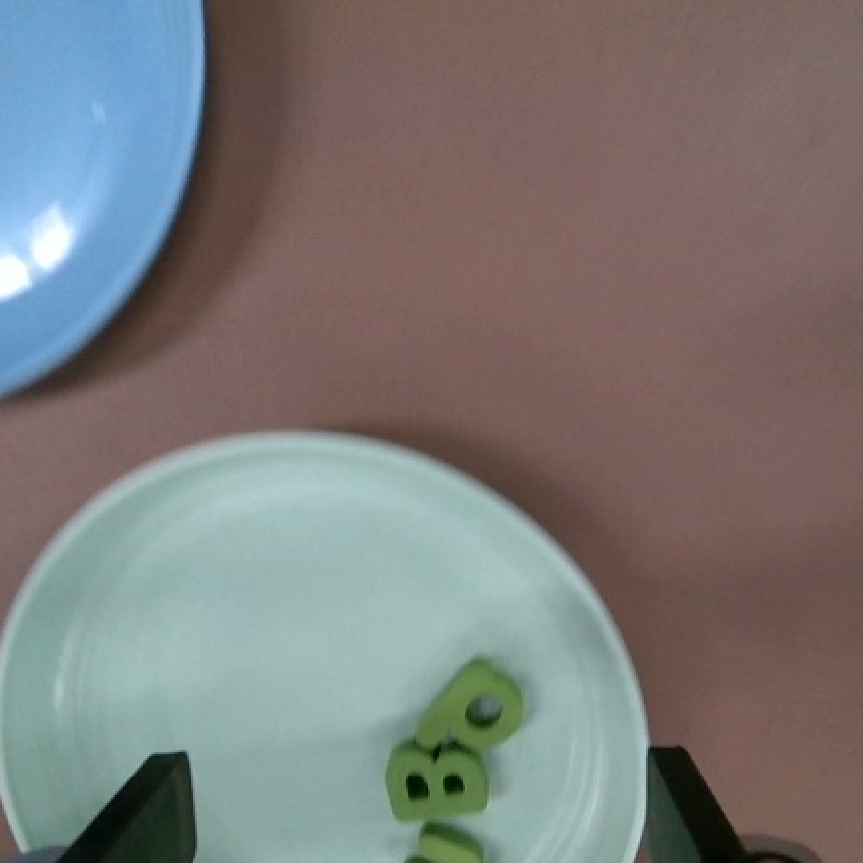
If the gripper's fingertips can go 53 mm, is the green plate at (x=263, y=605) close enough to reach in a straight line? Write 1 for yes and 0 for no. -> 0
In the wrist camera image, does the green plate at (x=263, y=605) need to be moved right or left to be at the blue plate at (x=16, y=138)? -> left
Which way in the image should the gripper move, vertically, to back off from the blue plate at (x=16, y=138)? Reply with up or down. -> down
